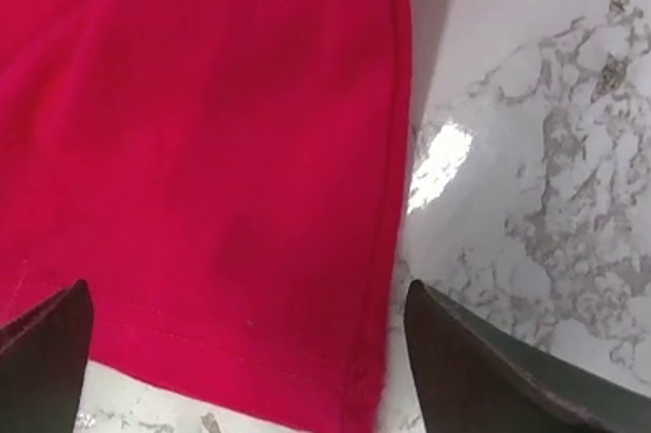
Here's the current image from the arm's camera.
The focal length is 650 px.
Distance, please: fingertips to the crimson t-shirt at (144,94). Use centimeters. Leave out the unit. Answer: 6.0
